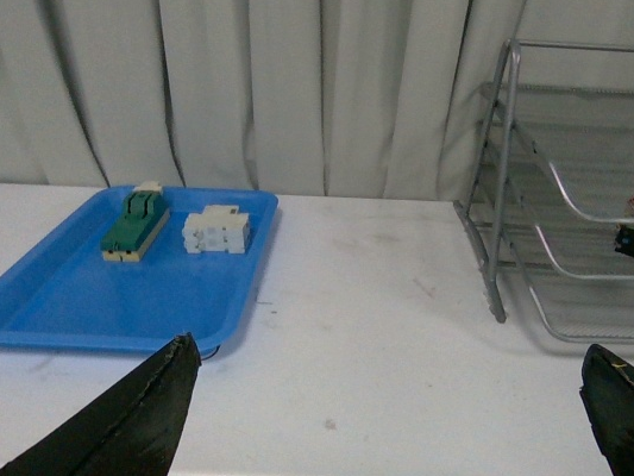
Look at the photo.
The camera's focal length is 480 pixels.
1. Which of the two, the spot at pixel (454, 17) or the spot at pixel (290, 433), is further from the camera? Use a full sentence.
When the spot at pixel (454, 17) and the spot at pixel (290, 433) are compared by camera distance, the farther is the spot at pixel (454, 17).
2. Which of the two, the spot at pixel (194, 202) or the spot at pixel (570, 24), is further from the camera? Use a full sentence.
When the spot at pixel (194, 202) and the spot at pixel (570, 24) are compared by camera distance, the farther is the spot at pixel (194, 202).
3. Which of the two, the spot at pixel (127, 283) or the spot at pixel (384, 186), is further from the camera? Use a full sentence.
When the spot at pixel (127, 283) and the spot at pixel (384, 186) are compared by camera distance, the farther is the spot at pixel (384, 186).
